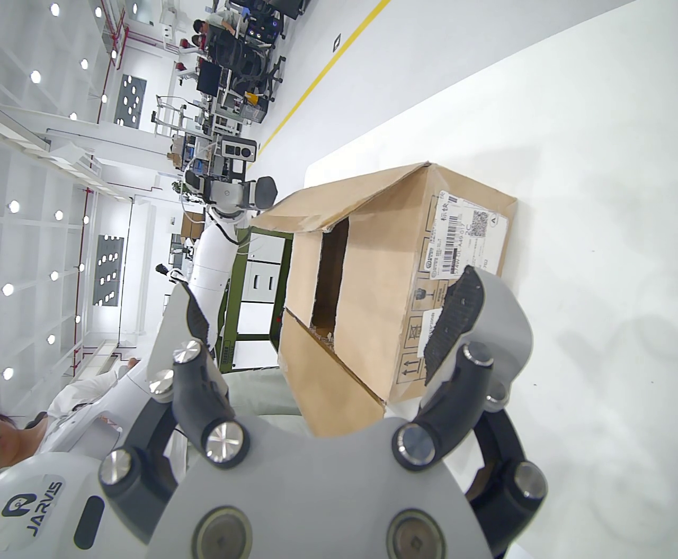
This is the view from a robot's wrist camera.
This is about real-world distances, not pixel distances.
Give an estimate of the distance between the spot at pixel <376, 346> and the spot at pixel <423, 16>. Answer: 1.91 meters
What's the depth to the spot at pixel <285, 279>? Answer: 1.42 meters
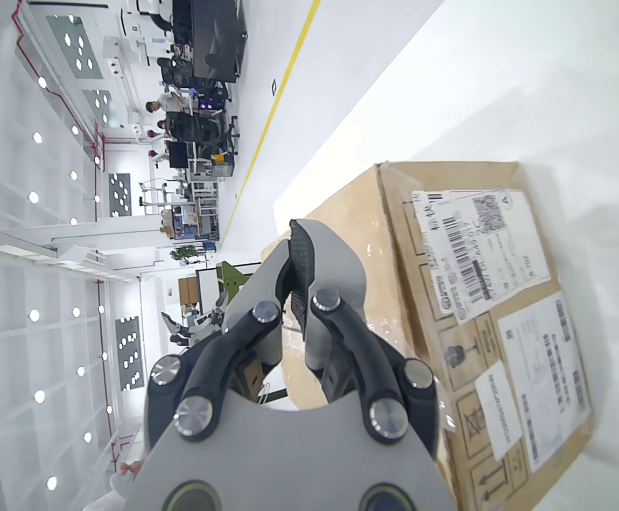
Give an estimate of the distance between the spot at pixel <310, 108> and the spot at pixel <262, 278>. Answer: 1.97 meters
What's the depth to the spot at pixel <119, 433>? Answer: 5.59 meters
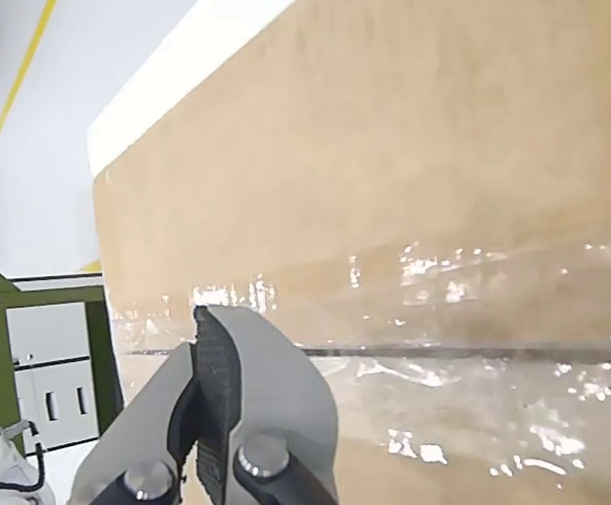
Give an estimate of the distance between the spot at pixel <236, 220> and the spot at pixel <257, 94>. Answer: 0.05 meters
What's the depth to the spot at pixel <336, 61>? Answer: 0.17 meters
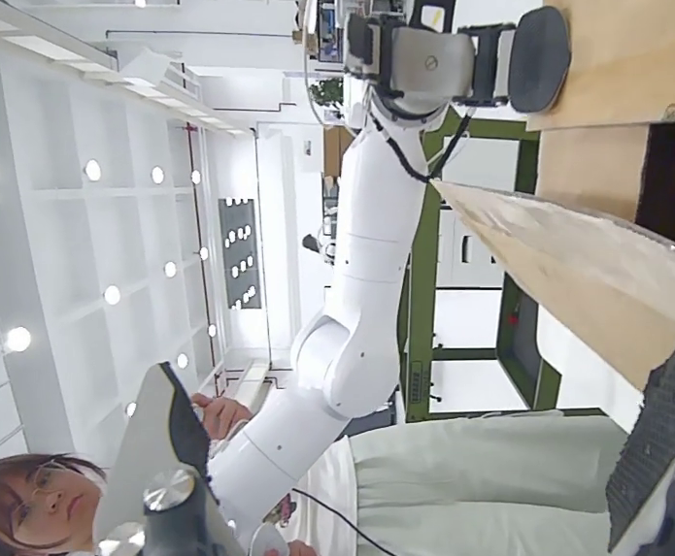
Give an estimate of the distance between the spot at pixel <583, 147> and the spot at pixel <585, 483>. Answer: 0.72 meters
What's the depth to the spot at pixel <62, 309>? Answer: 5.31 meters
